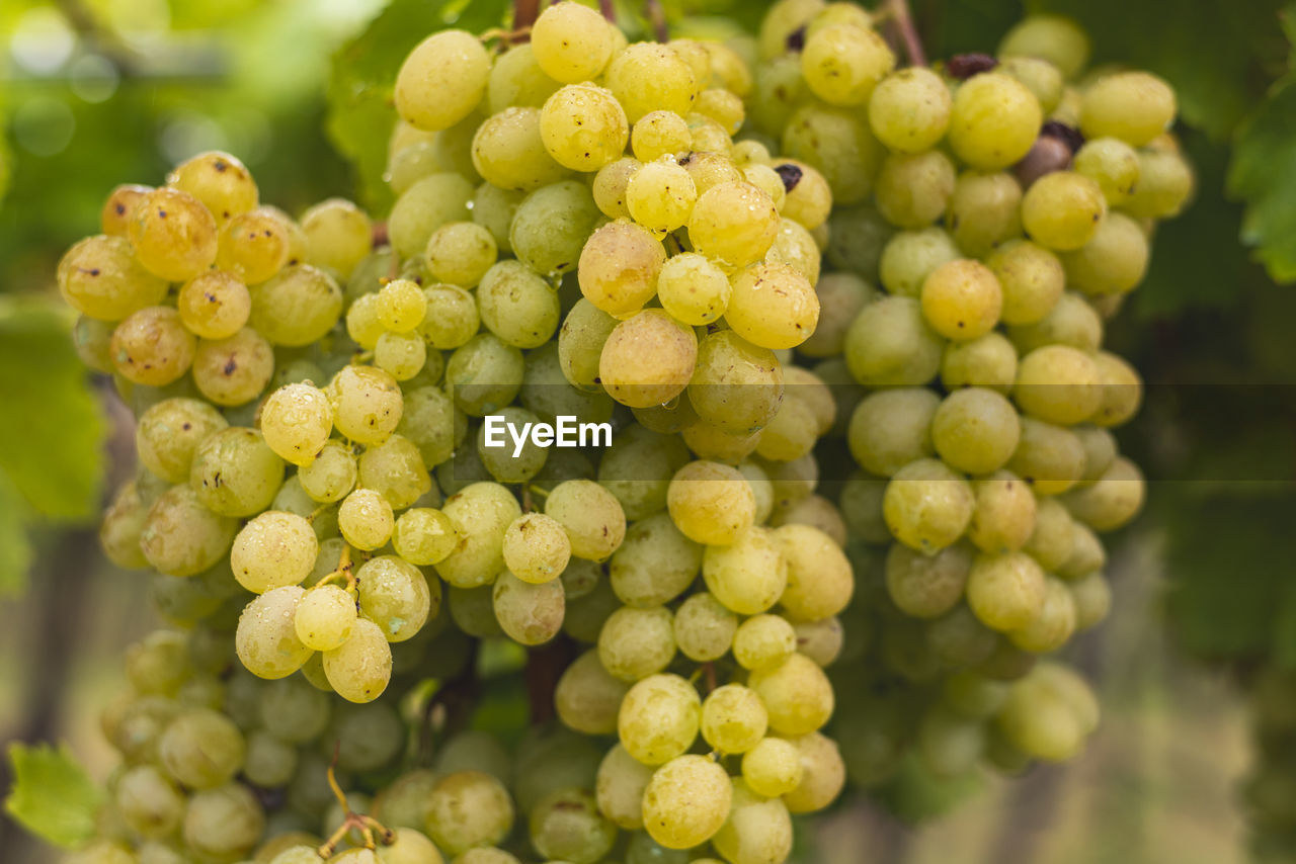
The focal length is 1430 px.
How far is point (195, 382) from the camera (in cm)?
28.7
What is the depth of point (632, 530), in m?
0.276
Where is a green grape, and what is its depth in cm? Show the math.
Location: (735, 382)
Endpoints: (712, 336), (758, 429)
Size in the image = sqrt((758 - 712)^2 + (429 - 336)^2) = 104 px
Actual size ≈ 1.8 cm
Distance = focal length * actual size / size in the image = 1430 * 1.8 / 104 = 24.8 cm
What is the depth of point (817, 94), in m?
0.308
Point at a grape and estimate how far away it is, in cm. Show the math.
Location: (687, 802)
Endpoints: (657, 841), (714, 762)
Size in the image = sqrt((714 - 657)^2 + (841 - 762)^2) = 97 px
Actual size ≈ 1.8 cm
Distance = focal length * actual size / size in the image = 1430 * 1.8 / 97 = 26.5 cm
